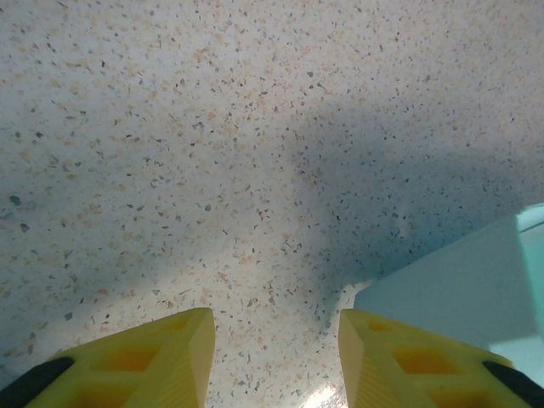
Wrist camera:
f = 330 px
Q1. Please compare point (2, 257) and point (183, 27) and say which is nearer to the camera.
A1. The closer one is point (2, 257).

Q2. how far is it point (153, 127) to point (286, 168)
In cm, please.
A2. About 7.4 centimeters, straight-line.

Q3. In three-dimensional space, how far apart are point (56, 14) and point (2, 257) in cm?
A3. I get 11.4 centimeters.

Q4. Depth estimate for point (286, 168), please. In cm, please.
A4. That's 18.8 centimeters.

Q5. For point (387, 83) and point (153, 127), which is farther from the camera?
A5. point (387, 83)

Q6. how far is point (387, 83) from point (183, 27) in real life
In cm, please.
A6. I'd say 14.3 centimeters.

